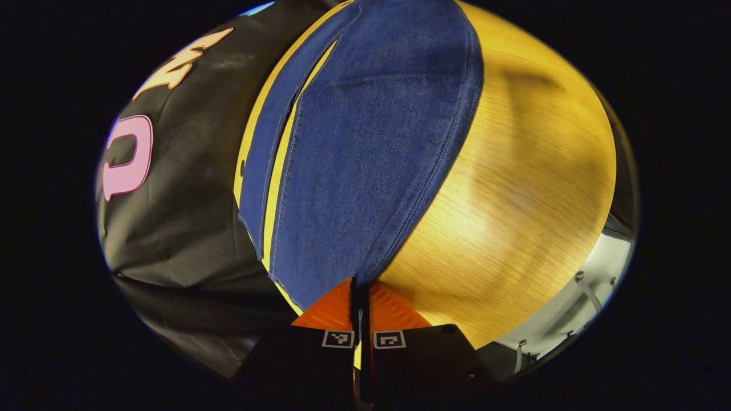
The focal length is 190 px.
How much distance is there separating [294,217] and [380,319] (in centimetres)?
17.6

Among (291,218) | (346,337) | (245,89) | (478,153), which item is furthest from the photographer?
(245,89)

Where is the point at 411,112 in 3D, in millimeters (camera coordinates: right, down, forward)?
(33, -77, 109)

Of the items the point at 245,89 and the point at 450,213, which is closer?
the point at 450,213

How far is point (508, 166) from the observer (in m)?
0.074

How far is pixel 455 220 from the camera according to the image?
9.8 centimetres

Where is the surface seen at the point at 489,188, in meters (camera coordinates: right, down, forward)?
(0.068, -0.013, 0.083)

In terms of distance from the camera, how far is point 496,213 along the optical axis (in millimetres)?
81

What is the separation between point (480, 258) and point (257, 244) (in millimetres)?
410

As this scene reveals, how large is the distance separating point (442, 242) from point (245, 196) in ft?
1.567

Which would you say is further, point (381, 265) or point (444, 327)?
point (381, 265)

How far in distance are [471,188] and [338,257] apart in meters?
0.131

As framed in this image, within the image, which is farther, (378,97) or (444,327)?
(378,97)

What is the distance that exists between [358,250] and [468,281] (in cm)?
9.0

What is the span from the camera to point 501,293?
0.249ft

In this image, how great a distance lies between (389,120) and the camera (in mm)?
122

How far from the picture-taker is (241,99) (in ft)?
1.376

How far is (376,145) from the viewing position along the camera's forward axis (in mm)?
131

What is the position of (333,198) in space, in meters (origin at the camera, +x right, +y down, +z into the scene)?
(-0.029, -0.011, 0.166)

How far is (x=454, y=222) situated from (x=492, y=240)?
0.026m

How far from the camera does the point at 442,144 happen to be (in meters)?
0.097

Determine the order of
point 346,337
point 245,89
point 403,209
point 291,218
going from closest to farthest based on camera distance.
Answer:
1. point 346,337
2. point 403,209
3. point 291,218
4. point 245,89

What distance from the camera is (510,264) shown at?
0.244ft
